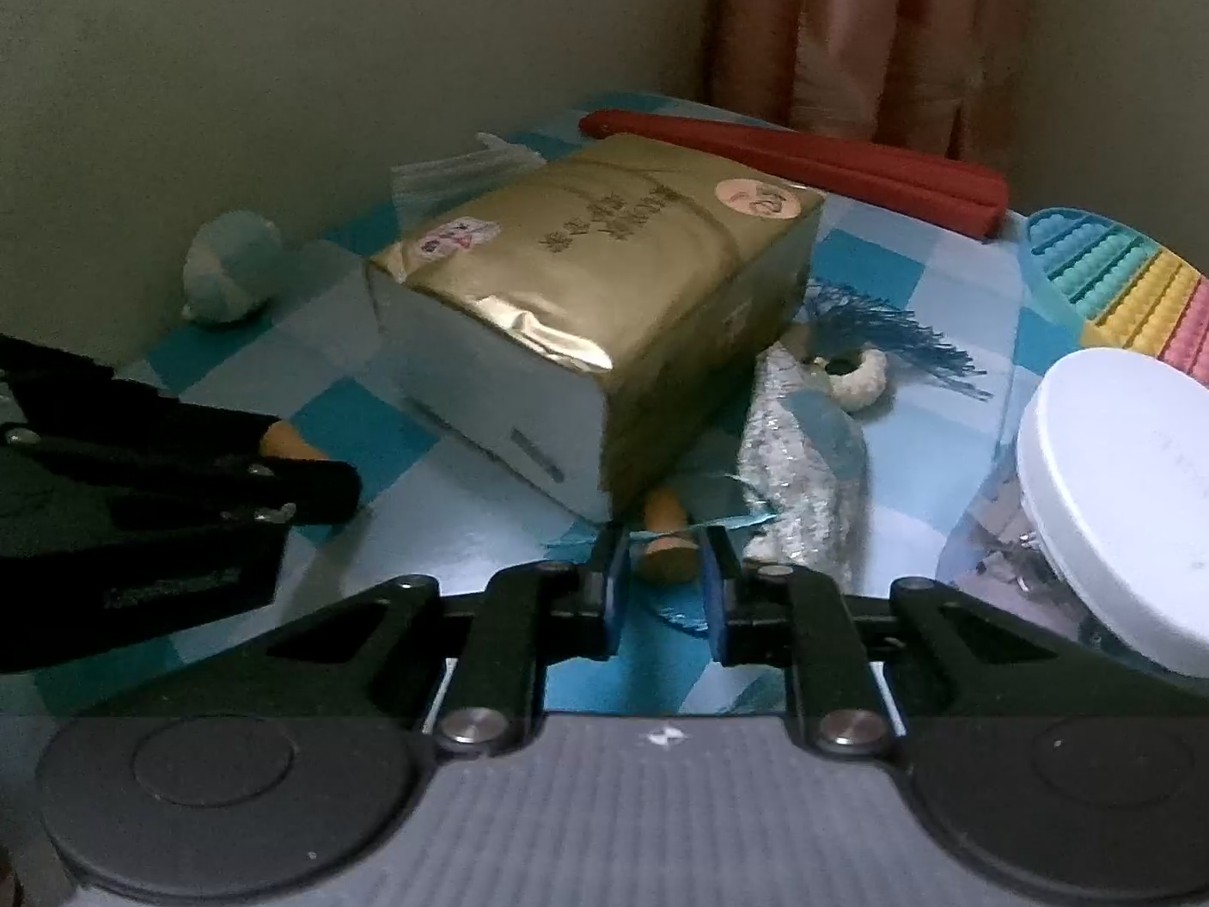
Query: distance the gold tissue pack at pixel (594, 284) and the white lid at pixel (1150, 491)
A rough figure will do. Write numbers in words.
Result: one hundred forty-seven millimetres
Query: Let's figure out how wide the gold tissue pack is. A rough figure will do. Write numbers in words.
Result: one hundred five millimetres
Query: Which sits further from the lens, the silver pouch or the white lid?
Result: the silver pouch
Query: what depth is the gold tissue pack at
A rough figure will do. Write numbers in words.
Result: one hundred sixty-five millimetres
